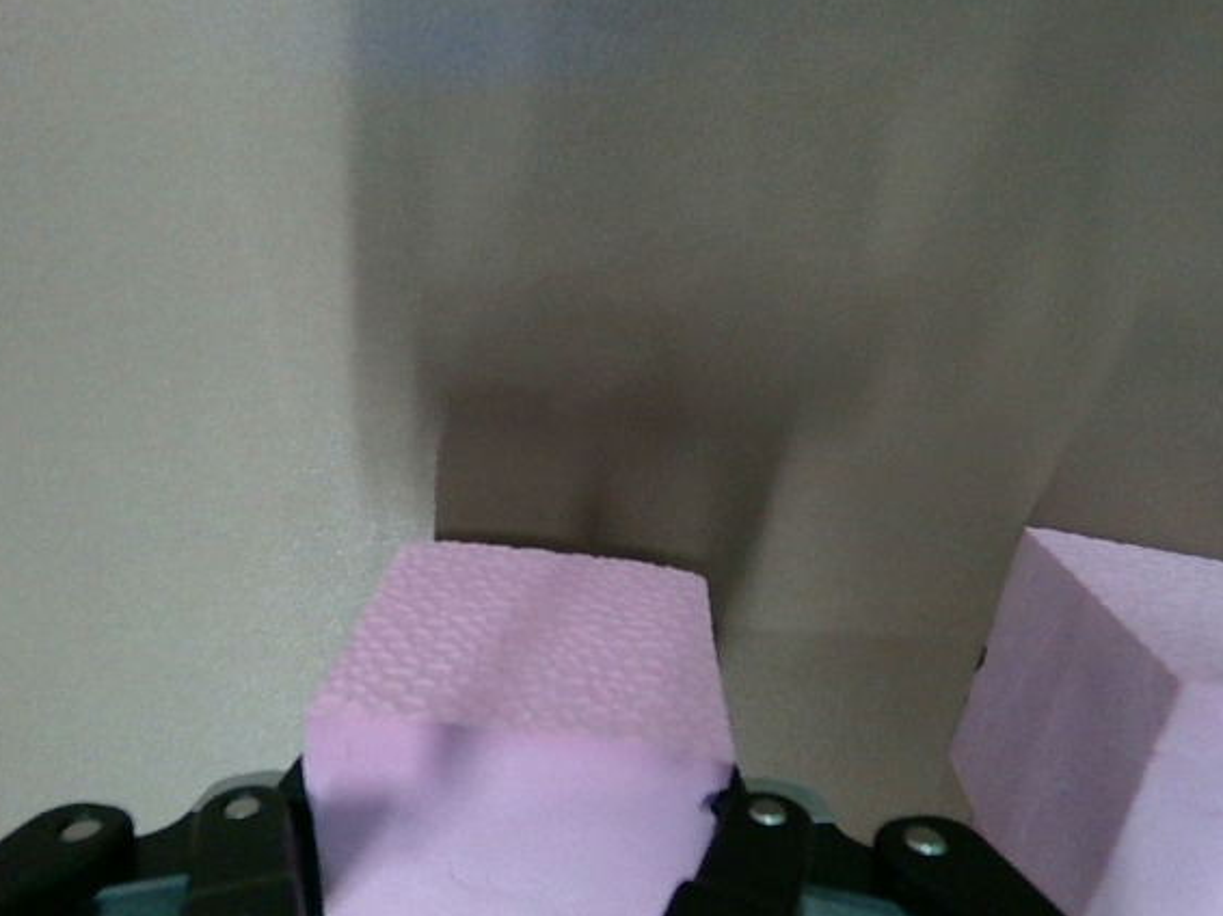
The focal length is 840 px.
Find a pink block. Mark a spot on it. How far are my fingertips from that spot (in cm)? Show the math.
Where the fingertips would meet: at (526, 758), depth ~ 16.4 cm
Pink block: at (517, 735), depth ~ 11.4 cm
Ahead = object depth - fingertip depth = 11.4 - 16.4 = -5.0 cm
Right of the fingertips ~ 0.2 cm
Down from the fingertips ~ -2.2 cm
Distance = sqrt(ahead**2 + right**2 + down**2) = sqrt((-5.0)**2 + 0.2**2 + (-2.2)**2) = 5.5 cm
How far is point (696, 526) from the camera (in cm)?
18.1
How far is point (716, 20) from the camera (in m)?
0.150
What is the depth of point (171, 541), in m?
0.184
